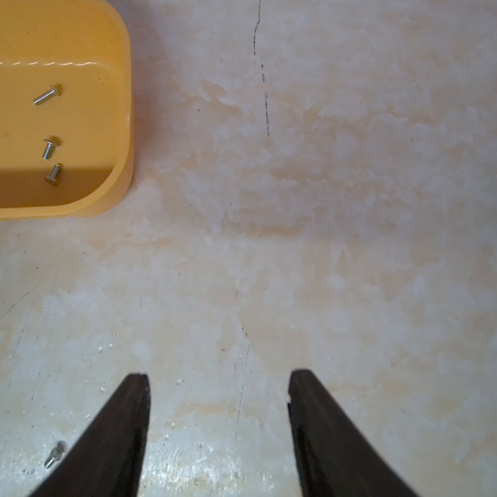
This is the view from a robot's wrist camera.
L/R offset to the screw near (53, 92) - left 15cm
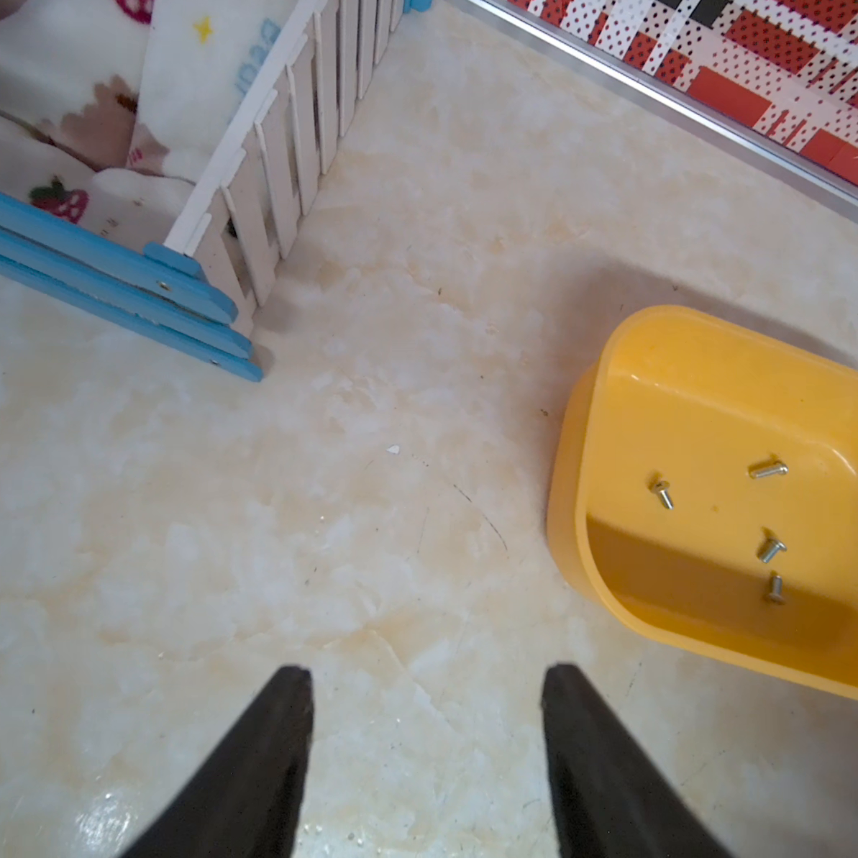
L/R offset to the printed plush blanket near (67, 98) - left 19cm
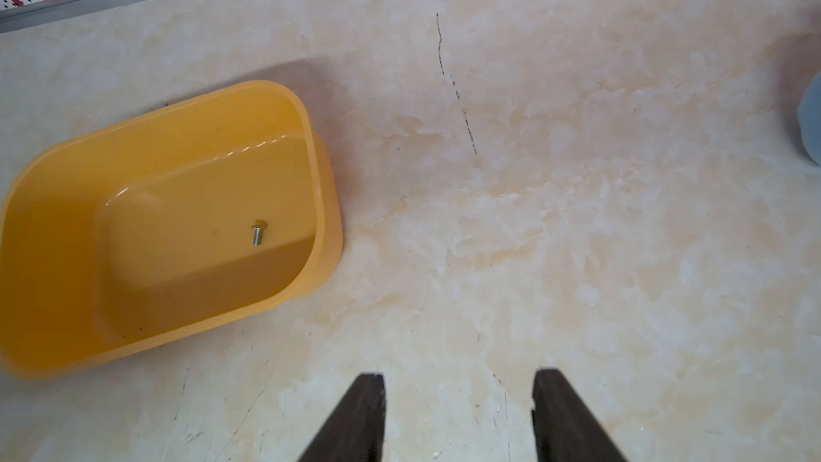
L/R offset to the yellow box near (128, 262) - left 29cm
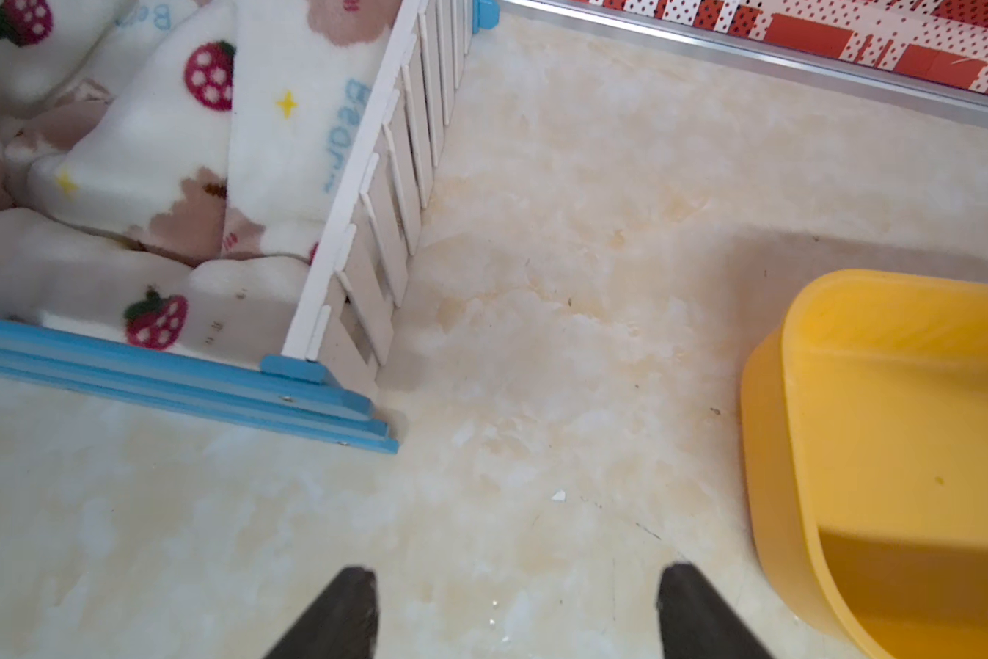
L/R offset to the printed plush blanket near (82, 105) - left 24cm
